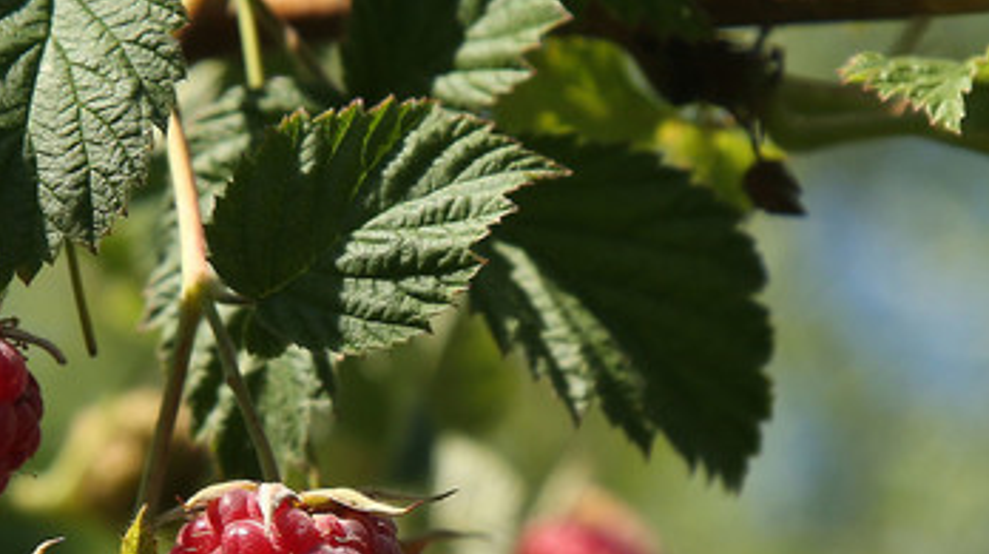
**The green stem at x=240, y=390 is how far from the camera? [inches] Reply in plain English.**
About 9.0 inches from the camera.

